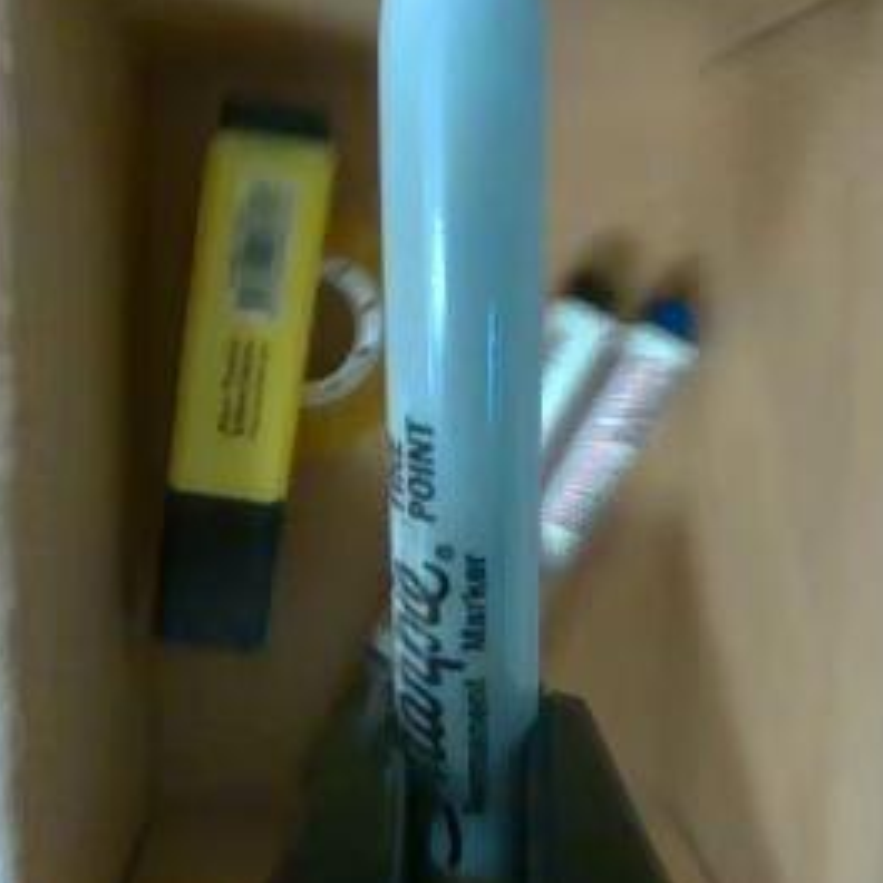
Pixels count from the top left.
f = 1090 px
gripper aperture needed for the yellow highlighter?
1.0 inches
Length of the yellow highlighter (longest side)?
4.5 inches
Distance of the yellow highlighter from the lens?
8.7 inches
